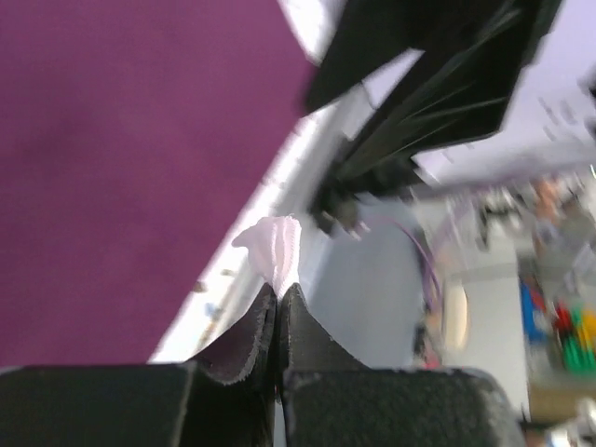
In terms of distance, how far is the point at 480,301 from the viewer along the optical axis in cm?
265.8

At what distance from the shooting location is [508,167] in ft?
1.465

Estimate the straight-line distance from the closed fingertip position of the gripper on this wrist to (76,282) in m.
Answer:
0.181

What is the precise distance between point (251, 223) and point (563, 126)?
36.4cm

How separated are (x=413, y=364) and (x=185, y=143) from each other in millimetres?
723

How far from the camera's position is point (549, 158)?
0.420m

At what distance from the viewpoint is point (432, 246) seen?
3.368 ft

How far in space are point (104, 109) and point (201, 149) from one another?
98 millimetres

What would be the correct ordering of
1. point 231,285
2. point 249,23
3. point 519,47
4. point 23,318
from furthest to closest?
1. point 249,23
2. point 231,285
3. point 23,318
4. point 519,47

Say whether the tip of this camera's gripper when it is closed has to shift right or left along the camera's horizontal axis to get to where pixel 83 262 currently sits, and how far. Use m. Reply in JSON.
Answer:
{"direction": "left", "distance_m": 0.148}

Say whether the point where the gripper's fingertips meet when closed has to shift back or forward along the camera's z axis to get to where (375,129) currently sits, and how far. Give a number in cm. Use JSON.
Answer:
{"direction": "forward", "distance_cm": 1.9}

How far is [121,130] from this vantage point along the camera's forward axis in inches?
11.47

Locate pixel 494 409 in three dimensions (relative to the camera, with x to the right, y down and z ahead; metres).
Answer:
(0.017, 0.016, 0.032)

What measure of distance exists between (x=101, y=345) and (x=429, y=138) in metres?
0.258

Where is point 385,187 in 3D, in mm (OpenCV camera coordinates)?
(116, -56, 522)

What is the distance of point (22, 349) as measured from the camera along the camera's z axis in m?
0.219

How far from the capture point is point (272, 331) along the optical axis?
0.096 m

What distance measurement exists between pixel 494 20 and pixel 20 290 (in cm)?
28.3

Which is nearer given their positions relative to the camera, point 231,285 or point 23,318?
point 23,318

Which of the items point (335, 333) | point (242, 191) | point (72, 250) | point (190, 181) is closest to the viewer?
point (72, 250)

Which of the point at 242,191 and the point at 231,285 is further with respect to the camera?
the point at 242,191

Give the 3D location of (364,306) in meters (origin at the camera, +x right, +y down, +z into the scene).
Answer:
(0.108, 0.143, 0.646)

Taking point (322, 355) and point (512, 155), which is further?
point (512, 155)

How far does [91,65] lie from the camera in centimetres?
27.7

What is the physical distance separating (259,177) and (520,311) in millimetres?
2670

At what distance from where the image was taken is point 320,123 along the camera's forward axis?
0.591m

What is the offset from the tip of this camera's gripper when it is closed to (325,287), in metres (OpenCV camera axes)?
(0.040, 0.065, 0.388)
